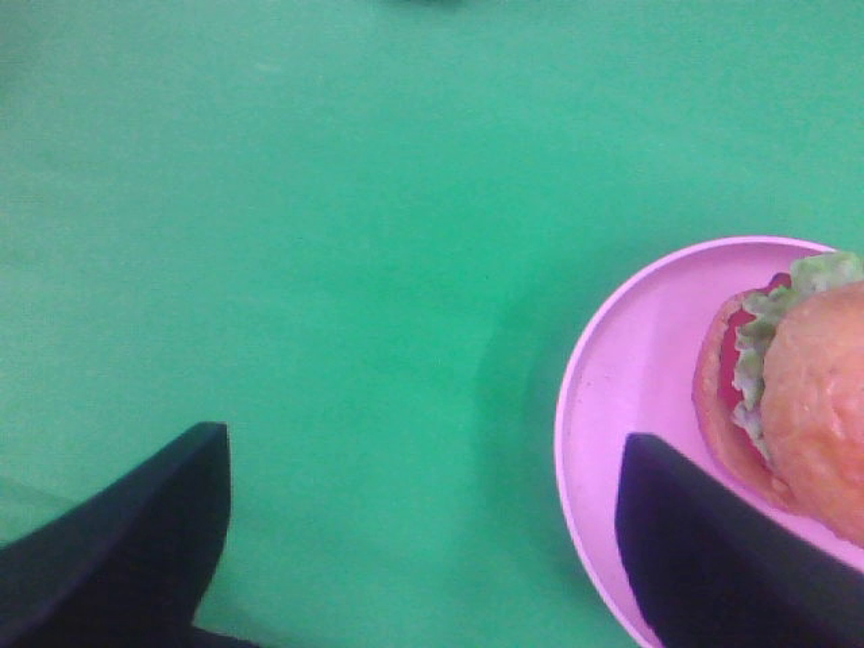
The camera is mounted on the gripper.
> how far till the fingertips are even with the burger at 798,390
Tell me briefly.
11.0 cm.
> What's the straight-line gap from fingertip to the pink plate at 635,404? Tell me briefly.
About 21.4 cm from the pink plate at 635,404.
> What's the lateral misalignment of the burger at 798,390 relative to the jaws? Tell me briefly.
It's 13.2 cm to the right.
